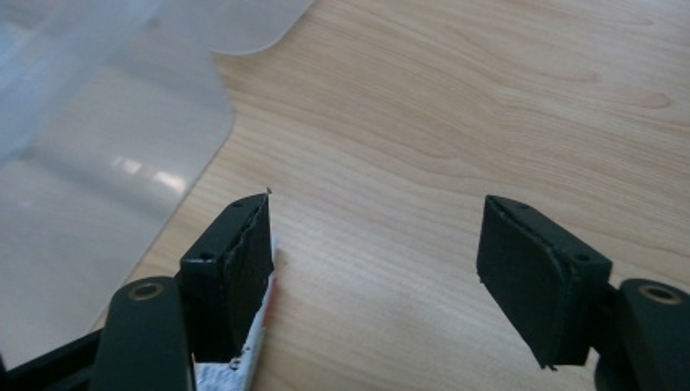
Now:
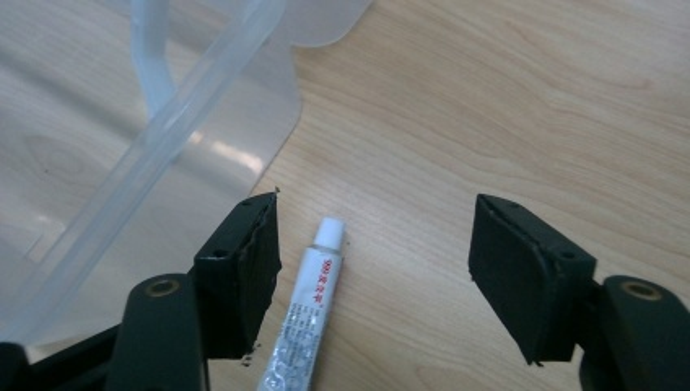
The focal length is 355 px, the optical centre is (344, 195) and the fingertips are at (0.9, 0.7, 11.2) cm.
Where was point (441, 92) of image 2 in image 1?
[384, 95]
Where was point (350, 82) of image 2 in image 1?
[287, 91]
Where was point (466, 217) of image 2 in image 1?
[419, 224]
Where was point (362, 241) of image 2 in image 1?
[301, 260]
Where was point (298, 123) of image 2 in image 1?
[229, 135]
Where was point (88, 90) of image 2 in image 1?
out of view
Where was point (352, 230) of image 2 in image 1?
[290, 248]
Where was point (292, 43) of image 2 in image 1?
[211, 49]
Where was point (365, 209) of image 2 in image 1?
[304, 223]
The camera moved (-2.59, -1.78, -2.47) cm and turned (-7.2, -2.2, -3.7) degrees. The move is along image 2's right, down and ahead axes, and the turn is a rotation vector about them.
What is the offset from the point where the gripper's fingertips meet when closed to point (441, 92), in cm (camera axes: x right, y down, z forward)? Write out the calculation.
In image 1: (384, 95)
Lens distortion: small
Without the rotation = (384, 95) rotated by (7.2, 2.2, 3.7) degrees = (408, 48)
Parallax in y = 48 - 92 = -44 px
Pixels from centre = 48 - 195 = -147 px
Depth = (focal length · move down - pixels from centre · move ahead) / parallax = (355 · (-1.78) - (-147) · (-2.47)) / (-44) = (-631.9 - 363.09) / (-44) = -994.99 / (-44) = 22.6 cm
Right of the camera = (x - centre x) · depth / focal length = (441 - 344) · 22.6 / 355 = 6.2 cm
Down from the camera = (y - centre y) · depth / focal length = (92 - 195) · 22.6 / 355 = -6.6 cm
Offset = (right, down, depth) - fingertips = (6.2, -6.6, 22.6) - (0.9, 0.7, 11.2) = (5.3, -7.3, 11.4) cm
Would closing now pinch that exact spot? no
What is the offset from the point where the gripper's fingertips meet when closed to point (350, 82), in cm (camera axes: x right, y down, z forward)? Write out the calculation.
In image 1: (287, 91)
Lens distortion: small
Without the rotation = (287, 91) rotated by (7.2, 2.2, 3.7) degrees = (307, 38)
Parallax in y = 38 - 82 = -44 px
Pixels from centre = 38 - 195 = -157 px
Depth = (focal length · move down - pixels from centre · move ahead) / parallax = (355 · (-1.78) - (-157) · (-2.47)) / (-44) = (-631.9 - 387.79) / (-44) = -1019.69 / (-44) = 23.2 cm
Right of the camera = (x - centre x) · depth / focal length = (350 - 344) · 23.2 / 355 = 0.4 cm
Down from the camera = (y - centre y) · depth / focal length = (82 - 195) · 23.2 / 355 = -7.4 cm
Offset = (right, down, depth) - fingertips = (0.4, -7.4, 23.2) - (0.9, 0.7, 11.2) = (-0.5, -8.1, 12.0) cm
Would closing now pinch that exact spot? no
